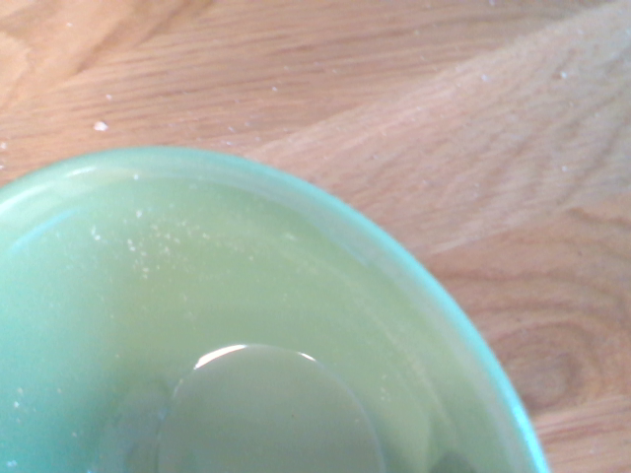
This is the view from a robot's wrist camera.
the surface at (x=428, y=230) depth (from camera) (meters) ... 0.167
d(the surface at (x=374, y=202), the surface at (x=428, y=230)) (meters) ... 0.017
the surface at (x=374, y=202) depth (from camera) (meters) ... 0.171
